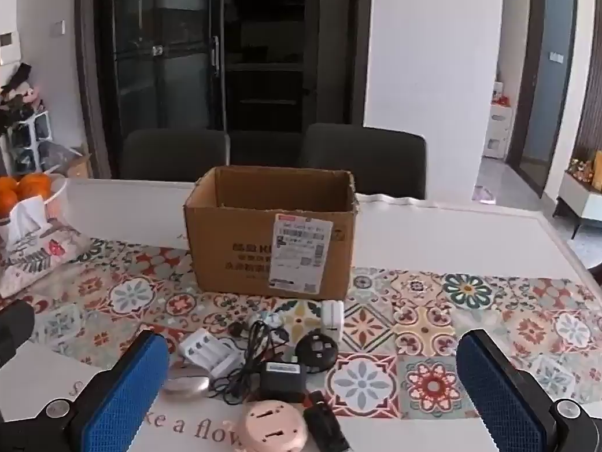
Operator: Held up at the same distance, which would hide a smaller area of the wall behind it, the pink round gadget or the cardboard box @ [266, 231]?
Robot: The pink round gadget
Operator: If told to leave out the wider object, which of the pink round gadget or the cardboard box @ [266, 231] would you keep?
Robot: The pink round gadget
